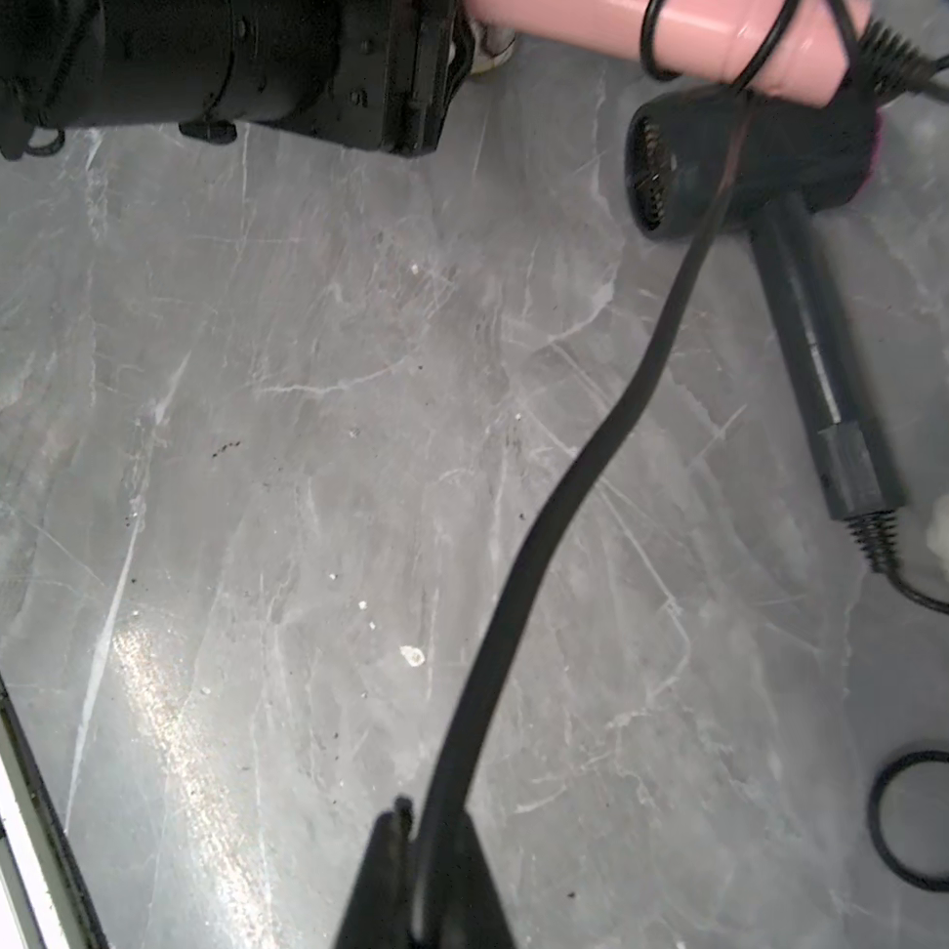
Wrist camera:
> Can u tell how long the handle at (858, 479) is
Estimated 16 cm.
